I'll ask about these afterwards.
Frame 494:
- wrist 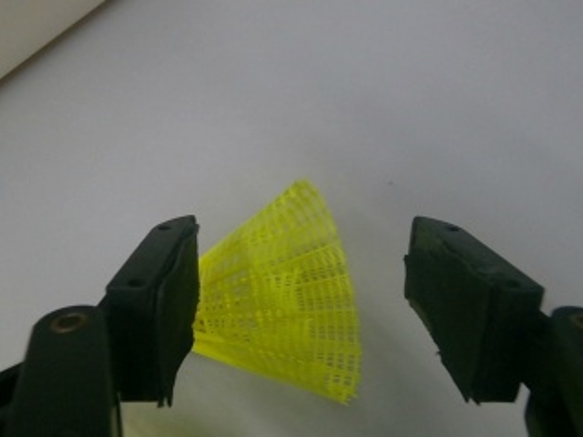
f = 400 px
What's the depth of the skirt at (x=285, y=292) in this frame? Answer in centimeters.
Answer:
~13.3 centimetres.
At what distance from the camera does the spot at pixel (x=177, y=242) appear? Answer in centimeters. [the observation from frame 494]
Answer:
~8.5 centimetres.
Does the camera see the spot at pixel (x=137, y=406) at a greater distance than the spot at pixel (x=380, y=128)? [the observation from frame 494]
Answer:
Nope.
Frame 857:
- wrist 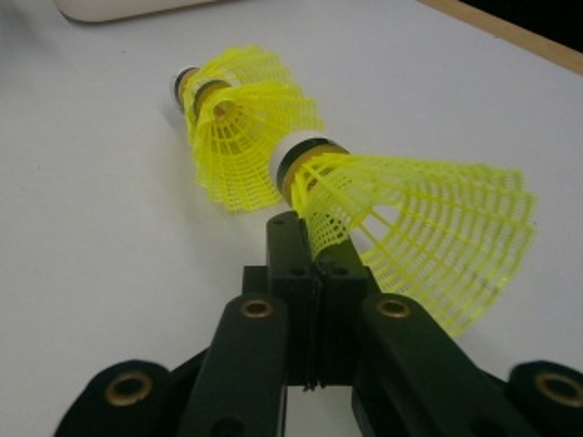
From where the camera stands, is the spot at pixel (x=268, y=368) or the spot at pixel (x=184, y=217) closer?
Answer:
The spot at pixel (x=268, y=368).
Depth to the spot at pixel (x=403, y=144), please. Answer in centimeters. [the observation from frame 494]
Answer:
~16.8 centimetres.
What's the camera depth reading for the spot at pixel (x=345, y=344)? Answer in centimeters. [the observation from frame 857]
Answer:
~8.1 centimetres.
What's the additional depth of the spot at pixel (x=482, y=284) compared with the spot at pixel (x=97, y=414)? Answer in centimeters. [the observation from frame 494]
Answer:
~2.8 centimetres.
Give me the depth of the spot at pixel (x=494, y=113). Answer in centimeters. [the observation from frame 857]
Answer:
~27.9 centimetres.
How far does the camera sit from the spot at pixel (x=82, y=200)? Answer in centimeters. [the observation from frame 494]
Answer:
~17.2 centimetres.
